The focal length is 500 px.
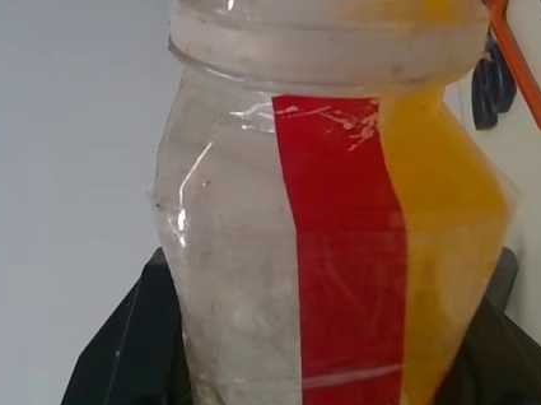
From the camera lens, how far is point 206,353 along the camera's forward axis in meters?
0.065

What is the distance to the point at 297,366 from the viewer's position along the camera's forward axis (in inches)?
2.49

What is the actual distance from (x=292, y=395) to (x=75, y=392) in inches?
1.06

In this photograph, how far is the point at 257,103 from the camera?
0.062 meters

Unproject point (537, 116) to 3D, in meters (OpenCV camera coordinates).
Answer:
(0.210, -0.068, 0.403)

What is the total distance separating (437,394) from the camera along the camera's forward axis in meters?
0.067

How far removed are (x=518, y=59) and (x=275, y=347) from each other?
458 mm

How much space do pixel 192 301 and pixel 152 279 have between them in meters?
0.011

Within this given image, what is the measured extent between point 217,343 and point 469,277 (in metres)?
0.032

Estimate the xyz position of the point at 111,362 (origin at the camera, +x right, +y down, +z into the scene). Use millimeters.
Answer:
(-20, 20, 62)

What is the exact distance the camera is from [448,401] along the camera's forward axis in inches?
2.58

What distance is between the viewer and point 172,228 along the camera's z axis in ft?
0.196

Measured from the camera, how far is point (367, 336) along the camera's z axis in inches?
2.39

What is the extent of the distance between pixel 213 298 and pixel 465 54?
0.043 m

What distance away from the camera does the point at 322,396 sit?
0.065 metres

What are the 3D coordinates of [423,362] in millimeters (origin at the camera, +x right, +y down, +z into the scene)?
(19, 20, 62)

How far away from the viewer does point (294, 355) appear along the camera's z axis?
0.206 feet
